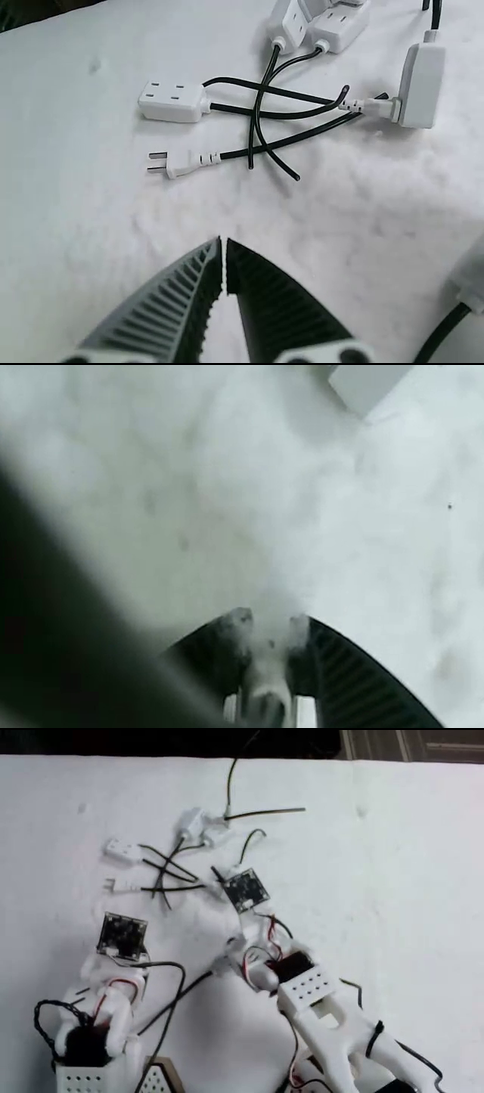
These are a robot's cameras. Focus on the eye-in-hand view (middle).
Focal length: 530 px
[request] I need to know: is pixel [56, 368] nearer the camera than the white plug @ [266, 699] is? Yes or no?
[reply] no
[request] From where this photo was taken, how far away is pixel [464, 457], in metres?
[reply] about 0.169 m
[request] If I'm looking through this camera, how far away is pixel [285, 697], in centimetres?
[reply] about 11.7 cm
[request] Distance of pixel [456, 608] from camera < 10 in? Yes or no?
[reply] yes
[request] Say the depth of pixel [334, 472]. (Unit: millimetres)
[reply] about 172 mm
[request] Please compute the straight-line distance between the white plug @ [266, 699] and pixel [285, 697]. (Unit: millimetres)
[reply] about 5 mm
